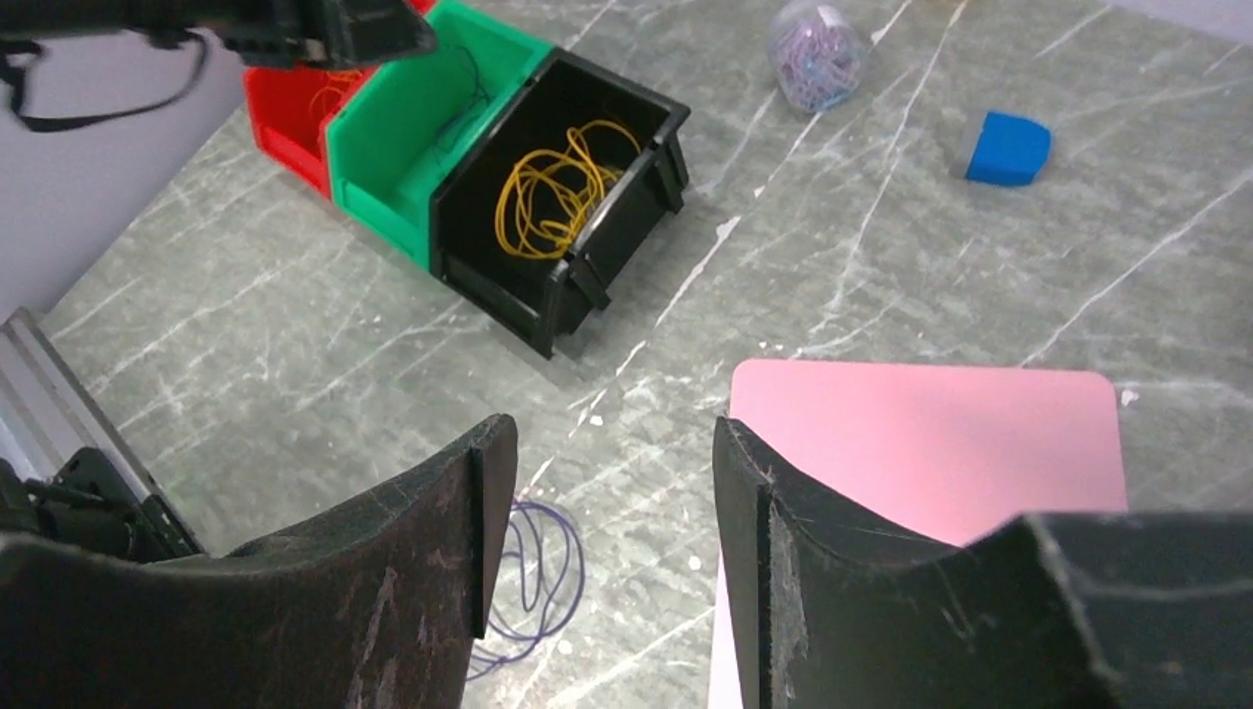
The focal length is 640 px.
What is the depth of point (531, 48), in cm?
45.3
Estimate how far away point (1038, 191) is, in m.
0.41
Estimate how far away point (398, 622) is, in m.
0.08
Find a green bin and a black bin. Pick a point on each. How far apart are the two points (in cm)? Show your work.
Green bin: pixel (407, 129), depth ≈ 52.1 cm
Black bin: pixel (588, 96), depth ≈ 46.4 cm
Gap across the image ≈ 15.3 cm
Depth gap = 52.1 - 46.4 = 5.7 cm
Straight-line distance = √(gap across the image² + depth gap²) = √(15.3² + 5.7²) = 16.3 cm
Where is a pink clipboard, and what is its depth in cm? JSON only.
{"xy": [964, 446], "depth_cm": 37.3}
